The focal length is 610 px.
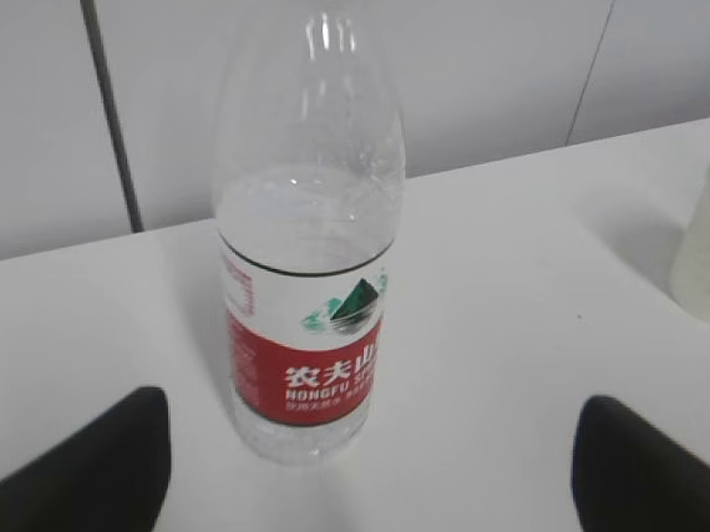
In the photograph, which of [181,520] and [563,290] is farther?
[563,290]

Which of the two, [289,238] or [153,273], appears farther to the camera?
[153,273]

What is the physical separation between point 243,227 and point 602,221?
0.333 metres

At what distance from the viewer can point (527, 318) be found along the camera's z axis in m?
0.373

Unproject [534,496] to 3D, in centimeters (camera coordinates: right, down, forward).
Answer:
(8.3, 10.6, 28.5)

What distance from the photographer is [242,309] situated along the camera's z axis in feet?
0.753

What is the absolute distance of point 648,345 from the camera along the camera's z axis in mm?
361

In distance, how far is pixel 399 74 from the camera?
456 millimetres

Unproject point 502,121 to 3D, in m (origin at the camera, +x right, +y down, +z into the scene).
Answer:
(0.129, -0.127, 0.534)

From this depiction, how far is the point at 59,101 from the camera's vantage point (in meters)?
0.360

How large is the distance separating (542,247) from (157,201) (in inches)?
10.61

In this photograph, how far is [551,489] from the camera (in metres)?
0.288

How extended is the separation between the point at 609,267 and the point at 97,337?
0.325 meters

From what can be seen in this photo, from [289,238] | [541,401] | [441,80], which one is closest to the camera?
[289,238]

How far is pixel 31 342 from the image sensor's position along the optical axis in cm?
34.1

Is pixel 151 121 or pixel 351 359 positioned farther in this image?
pixel 151 121

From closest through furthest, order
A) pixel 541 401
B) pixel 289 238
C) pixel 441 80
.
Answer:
1. pixel 289 238
2. pixel 541 401
3. pixel 441 80

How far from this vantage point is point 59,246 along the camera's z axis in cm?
41.3

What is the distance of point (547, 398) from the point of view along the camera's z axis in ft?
1.075

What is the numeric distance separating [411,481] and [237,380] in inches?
3.70

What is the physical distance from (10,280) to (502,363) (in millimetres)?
296

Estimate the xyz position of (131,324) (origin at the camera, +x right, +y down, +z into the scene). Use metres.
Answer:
(-0.127, 0.033, 0.354)

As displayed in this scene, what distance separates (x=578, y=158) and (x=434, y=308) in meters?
0.238
